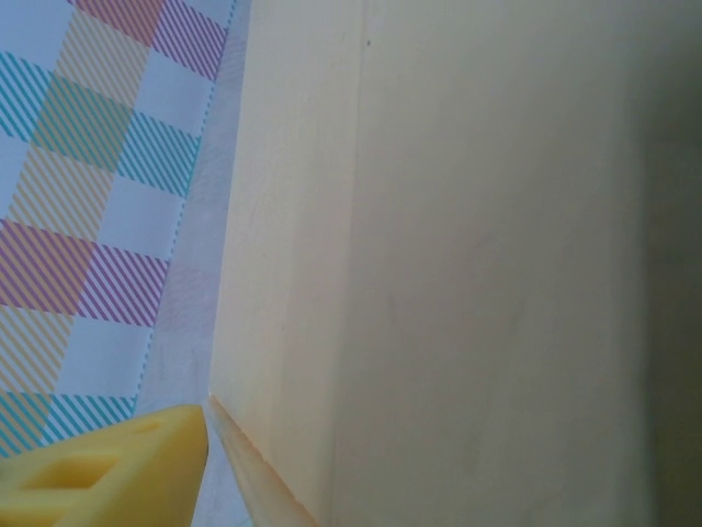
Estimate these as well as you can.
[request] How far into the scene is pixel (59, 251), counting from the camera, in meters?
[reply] 0.483
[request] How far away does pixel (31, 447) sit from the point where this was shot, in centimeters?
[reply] 46.0
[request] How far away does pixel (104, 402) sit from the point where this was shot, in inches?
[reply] 20.0
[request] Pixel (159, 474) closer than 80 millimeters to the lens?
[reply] yes
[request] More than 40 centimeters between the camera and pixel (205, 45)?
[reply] yes
